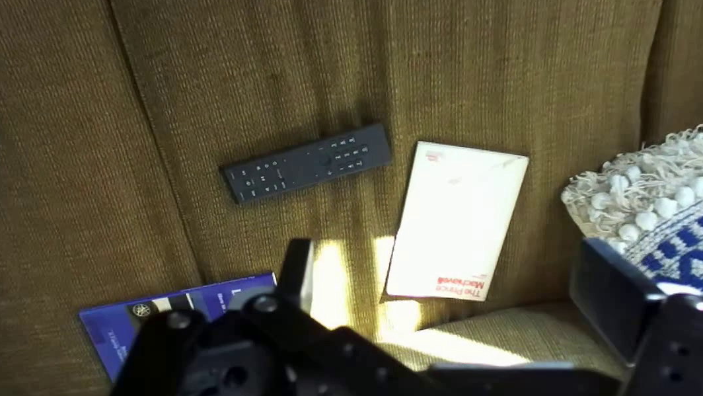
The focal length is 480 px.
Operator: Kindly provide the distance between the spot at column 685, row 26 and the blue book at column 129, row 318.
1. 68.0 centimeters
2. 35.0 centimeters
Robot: 1. 68.0 centimeters
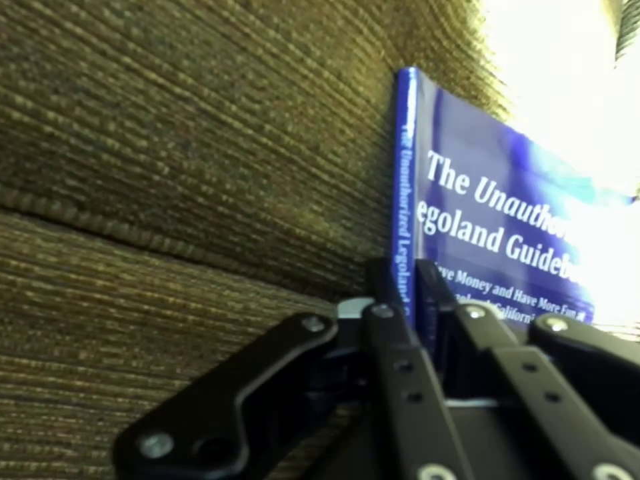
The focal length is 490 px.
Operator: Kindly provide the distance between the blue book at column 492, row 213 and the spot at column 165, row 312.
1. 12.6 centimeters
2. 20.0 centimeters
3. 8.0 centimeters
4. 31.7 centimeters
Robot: 1. 12.6 centimeters
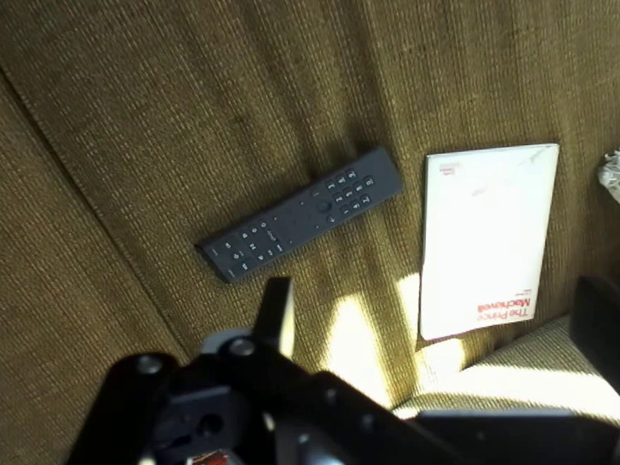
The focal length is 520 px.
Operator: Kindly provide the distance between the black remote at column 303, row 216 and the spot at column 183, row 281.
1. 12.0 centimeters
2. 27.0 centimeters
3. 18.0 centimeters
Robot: 1. 12.0 centimeters
